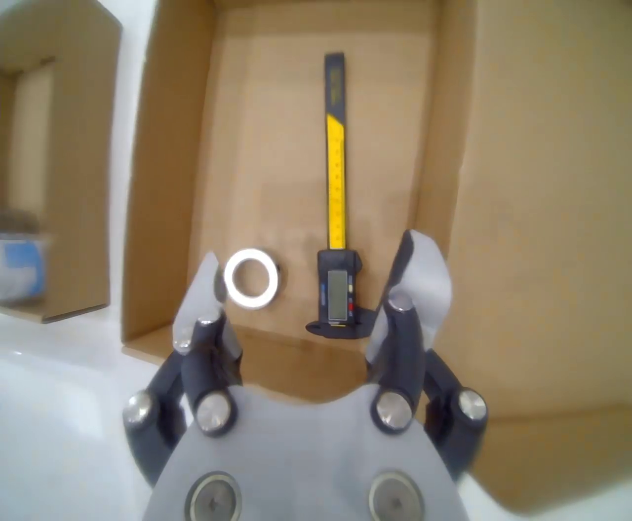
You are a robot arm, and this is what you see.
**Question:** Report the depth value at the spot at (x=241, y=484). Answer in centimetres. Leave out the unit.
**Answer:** 4.7

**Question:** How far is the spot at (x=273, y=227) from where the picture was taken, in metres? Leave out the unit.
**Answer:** 0.214

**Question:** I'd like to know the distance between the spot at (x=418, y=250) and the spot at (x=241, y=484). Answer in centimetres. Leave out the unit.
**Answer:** 8.6

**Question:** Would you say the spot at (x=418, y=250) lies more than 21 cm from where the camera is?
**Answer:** No.

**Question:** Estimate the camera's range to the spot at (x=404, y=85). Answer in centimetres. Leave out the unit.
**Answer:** 18.6

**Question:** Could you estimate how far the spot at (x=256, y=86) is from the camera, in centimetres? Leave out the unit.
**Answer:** 21.1

